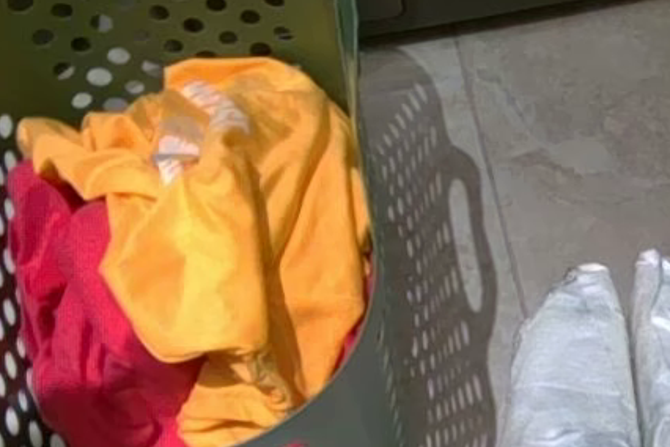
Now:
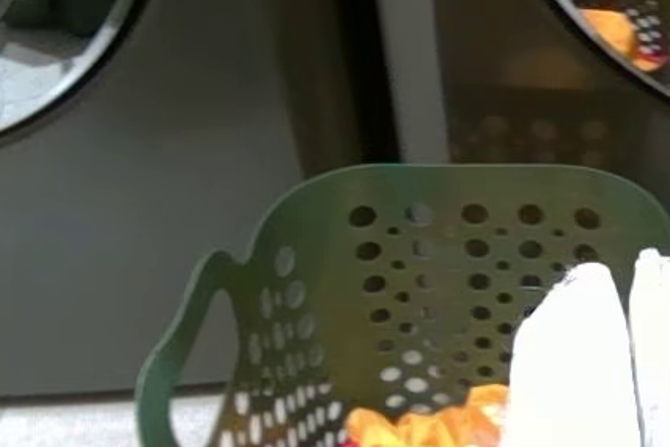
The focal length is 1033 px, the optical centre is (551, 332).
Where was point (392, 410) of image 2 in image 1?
[77, 112]
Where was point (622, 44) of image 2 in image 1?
out of view
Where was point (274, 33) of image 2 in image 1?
out of view
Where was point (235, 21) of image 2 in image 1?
out of view
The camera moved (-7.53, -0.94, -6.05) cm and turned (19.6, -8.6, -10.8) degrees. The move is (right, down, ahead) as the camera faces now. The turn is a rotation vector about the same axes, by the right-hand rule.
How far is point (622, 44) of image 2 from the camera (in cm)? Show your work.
Same point in image 1: out of view, so can't triangulate
Depth ~ 66.2 cm
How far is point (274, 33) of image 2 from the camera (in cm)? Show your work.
Same point in image 1: out of view, so can't triangulate
Depth ~ 70.0 cm
